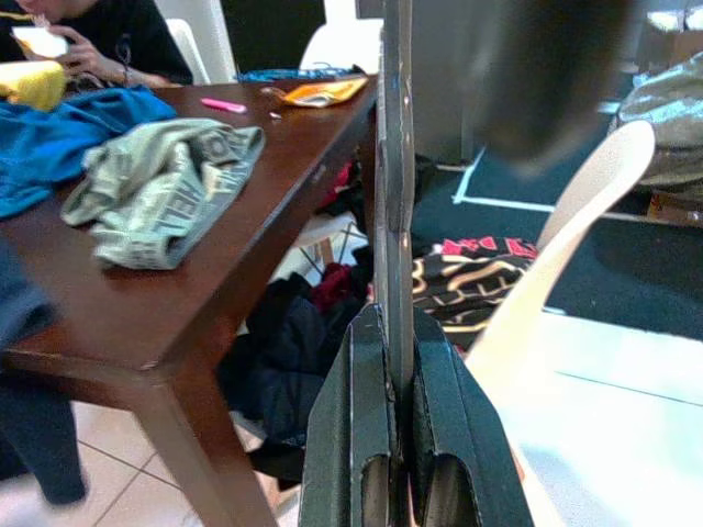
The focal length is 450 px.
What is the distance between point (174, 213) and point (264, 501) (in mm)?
281

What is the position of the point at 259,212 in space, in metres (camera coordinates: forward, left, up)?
(0.399, 0.079, 0.041)

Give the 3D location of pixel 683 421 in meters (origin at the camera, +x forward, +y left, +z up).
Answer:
(0.967, -0.715, -0.346)

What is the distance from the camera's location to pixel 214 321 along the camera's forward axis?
0.31 meters

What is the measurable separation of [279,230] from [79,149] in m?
0.31

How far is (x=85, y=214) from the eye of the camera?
0.41 meters

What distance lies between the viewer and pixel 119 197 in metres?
0.41

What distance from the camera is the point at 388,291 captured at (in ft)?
0.28

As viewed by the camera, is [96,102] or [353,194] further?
[353,194]

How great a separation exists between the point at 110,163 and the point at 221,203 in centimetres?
11.3

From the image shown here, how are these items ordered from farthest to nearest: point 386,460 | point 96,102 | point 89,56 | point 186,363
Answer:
point 89,56, point 96,102, point 186,363, point 386,460

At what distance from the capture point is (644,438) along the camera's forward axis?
37.13 inches

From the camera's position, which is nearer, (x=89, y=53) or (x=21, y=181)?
(x=21, y=181)

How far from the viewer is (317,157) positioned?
0.50 metres

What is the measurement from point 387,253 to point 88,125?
1.979 ft

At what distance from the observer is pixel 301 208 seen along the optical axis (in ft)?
1.46

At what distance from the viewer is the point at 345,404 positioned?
0.246ft

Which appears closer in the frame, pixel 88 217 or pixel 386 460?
pixel 386 460

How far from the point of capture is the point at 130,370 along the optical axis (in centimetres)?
25.7

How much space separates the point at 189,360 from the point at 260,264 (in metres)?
0.11

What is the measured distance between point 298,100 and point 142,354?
0.54 metres

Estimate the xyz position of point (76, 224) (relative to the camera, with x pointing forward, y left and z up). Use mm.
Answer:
(410, 247, 31)

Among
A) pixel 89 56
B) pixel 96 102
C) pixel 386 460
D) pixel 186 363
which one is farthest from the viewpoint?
pixel 89 56
